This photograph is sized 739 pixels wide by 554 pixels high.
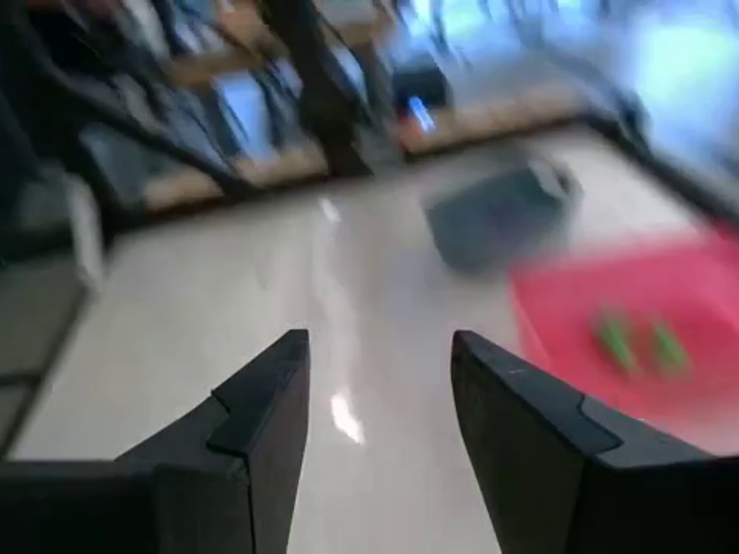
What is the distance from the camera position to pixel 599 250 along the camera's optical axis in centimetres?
43.7

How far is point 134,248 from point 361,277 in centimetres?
28.2

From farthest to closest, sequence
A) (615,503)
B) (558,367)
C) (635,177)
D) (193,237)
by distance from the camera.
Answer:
(193,237) → (635,177) → (558,367) → (615,503)

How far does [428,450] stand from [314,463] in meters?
0.078

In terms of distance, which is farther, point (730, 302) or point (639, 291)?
point (639, 291)

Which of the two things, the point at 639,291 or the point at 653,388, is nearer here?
the point at 653,388

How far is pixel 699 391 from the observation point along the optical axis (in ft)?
1.046

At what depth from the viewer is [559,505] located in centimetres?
6.8

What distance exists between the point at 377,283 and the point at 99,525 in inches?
16.59

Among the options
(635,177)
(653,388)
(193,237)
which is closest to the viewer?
(653,388)

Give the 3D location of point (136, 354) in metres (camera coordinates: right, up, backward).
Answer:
(-0.211, -0.070, -0.444)

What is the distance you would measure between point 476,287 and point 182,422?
0.384 metres

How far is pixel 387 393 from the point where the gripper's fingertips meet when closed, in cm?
27.3

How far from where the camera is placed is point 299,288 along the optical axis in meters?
0.470

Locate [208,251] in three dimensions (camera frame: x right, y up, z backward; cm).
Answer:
(-17.4, 2.8, -53.5)

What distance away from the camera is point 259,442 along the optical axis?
0.207ft

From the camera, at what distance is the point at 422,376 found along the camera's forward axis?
1.247 feet

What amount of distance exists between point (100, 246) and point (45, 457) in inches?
10.89

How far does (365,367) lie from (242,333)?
0.398 feet

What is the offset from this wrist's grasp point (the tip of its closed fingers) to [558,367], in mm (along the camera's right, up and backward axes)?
(122, -42, -235)

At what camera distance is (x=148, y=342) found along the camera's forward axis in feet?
1.484

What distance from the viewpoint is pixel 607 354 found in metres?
0.342

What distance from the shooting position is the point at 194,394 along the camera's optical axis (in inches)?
15.82

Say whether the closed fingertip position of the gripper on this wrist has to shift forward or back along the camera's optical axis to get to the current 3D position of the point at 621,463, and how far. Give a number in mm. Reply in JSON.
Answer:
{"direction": "back", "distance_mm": 52}

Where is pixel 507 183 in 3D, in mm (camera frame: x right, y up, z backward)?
(132, 90, -492)

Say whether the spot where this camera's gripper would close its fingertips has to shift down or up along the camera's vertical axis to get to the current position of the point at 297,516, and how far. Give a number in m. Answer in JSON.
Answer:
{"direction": "down", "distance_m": 0.135}

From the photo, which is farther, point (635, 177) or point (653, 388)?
point (635, 177)
